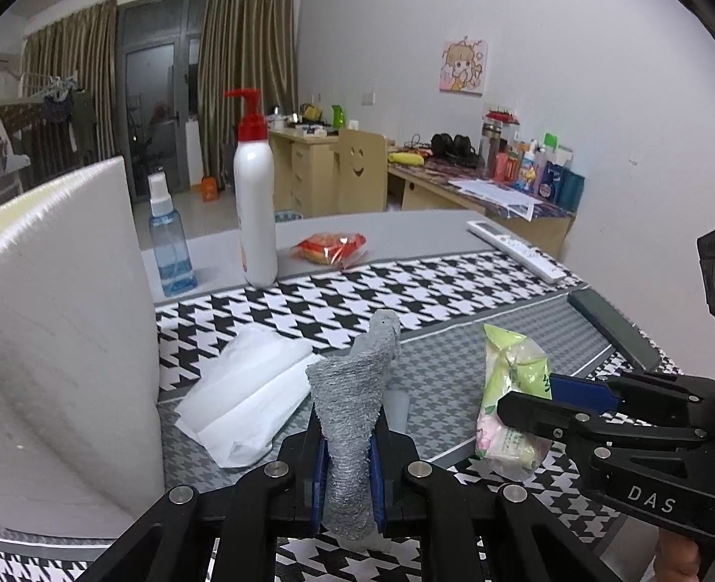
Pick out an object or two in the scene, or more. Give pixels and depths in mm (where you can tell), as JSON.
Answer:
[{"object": "upright foam board", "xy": [45, 330]}, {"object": "houndstooth cloth", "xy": [445, 285], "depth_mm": 352}, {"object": "grey sock", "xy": [354, 412], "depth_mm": 91}]

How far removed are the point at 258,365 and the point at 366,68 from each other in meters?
2.393

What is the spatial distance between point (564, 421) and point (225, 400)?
194mm

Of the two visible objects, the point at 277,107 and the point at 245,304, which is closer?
the point at 245,304

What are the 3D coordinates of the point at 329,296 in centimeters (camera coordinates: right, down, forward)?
(-2.7, 0.6, 31.0)

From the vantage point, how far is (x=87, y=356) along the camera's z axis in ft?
0.309

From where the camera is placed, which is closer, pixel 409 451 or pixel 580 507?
pixel 409 451

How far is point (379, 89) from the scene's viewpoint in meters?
1.834

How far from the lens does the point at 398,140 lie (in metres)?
1.809

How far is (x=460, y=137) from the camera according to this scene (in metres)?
1.208

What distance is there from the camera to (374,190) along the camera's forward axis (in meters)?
1.095

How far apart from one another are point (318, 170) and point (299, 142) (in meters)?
0.278

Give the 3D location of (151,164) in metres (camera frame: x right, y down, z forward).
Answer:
(-2.373, -1.571, 2.884)

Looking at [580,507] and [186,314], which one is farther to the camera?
[186,314]

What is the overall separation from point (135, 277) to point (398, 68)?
2.046 m

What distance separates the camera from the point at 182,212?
2.627 meters

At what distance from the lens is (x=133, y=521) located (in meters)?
0.089

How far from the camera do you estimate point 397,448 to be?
8.5 centimetres
